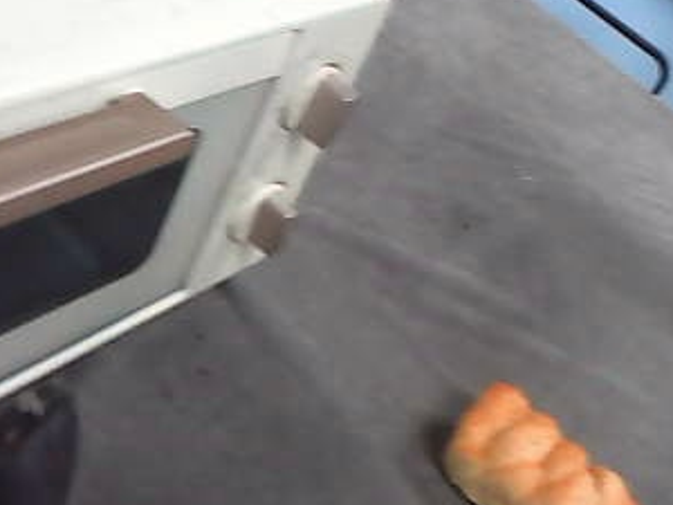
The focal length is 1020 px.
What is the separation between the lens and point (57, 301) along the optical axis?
17.00 inches

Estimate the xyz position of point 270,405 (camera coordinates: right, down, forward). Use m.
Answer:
(-0.033, 0.078, 0.535)

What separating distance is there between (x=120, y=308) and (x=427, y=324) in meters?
0.210

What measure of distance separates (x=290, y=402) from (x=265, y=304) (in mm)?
67

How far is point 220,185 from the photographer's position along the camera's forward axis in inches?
18.12

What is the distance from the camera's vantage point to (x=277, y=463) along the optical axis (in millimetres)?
511

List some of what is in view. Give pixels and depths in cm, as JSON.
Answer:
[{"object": "bread", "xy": [546, 483], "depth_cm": 51.3}]

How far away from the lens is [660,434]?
63.6 centimetres

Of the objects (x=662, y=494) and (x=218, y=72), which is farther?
(x=662, y=494)

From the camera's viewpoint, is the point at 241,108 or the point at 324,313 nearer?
the point at 241,108

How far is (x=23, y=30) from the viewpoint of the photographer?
0.329 metres

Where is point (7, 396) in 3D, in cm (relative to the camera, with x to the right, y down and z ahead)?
(-14.1, 6.1, 46.2)

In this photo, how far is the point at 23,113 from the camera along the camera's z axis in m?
0.314

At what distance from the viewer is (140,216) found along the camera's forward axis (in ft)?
1.402

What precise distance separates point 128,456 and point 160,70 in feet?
0.669

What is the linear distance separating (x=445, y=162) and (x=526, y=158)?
0.285 ft

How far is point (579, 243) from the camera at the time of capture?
748 mm

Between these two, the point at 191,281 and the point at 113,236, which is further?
the point at 191,281
